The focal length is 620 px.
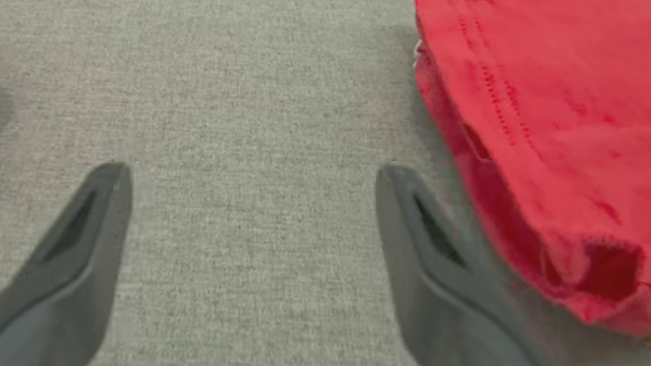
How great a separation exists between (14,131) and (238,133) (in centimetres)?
7.8

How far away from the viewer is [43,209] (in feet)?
0.586

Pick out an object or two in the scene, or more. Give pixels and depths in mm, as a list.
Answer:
- grey cushion (211, 32): 257 mm

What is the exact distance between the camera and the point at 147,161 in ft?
0.651

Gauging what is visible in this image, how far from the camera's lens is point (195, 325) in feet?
0.536

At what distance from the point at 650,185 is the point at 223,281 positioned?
11.2cm

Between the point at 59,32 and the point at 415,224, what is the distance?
0.206m

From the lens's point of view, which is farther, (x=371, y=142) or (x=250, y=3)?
(x=250, y=3)

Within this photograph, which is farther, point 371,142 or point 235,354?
point 371,142

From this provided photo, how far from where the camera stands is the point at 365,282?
182mm

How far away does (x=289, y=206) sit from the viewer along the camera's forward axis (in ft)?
0.641

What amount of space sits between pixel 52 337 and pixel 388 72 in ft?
0.664

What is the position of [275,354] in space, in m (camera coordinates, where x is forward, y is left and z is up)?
(0.163, 0.013, -0.045)

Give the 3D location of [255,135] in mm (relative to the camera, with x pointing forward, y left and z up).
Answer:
(216, 25, 17)

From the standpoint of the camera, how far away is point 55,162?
0.192 metres

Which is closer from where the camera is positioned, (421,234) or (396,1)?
(421,234)

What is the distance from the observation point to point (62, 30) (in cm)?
24.3

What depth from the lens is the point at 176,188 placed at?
0.193m
